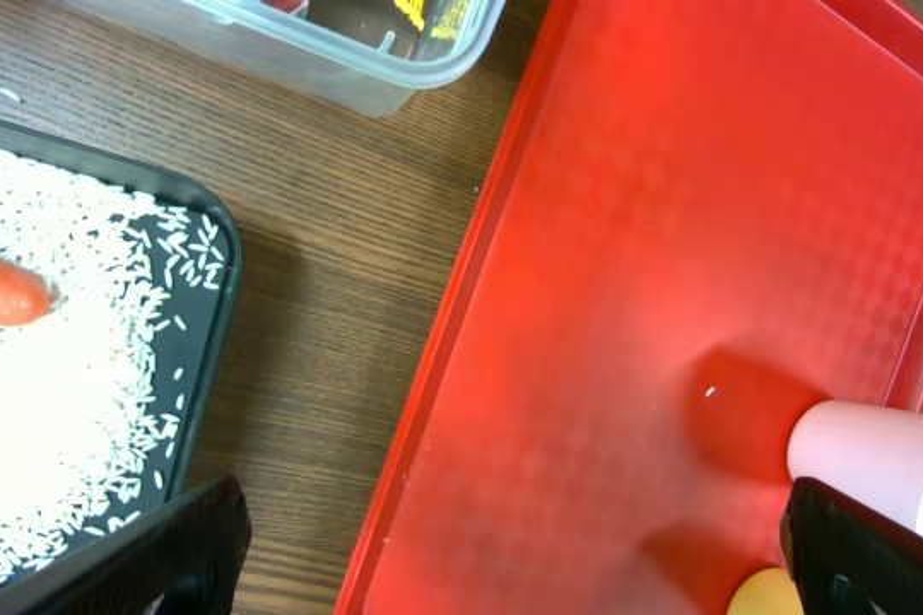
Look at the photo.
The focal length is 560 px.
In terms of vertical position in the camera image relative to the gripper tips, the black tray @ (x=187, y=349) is further up.
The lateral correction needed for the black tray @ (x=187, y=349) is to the left.
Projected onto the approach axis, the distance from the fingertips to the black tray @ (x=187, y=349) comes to 4.3 inches.
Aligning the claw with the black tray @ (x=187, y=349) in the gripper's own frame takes 5.0 inches to the left and 1.3 inches down.
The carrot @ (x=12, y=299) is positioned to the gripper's left.
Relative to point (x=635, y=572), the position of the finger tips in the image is higher.
